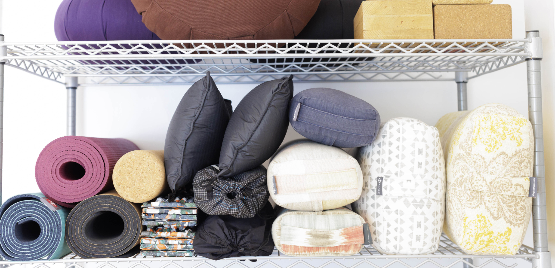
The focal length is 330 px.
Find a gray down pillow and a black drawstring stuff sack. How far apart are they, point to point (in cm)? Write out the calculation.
Gray down pillow: at (196, 132), depth ≈ 57.9 cm
Black drawstring stuff sack: at (236, 236), depth ≈ 56.5 cm
Gap across the image ≈ 19.2 cm
Depth gap = 57.9 − 56.5 = 1.4 cm
Distance = √(gap across the image² + depth gap²) = √(19.2² + 1.4²) = 19.3 cm
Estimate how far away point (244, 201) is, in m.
0.564
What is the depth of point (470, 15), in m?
0.596
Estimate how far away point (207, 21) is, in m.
0.573
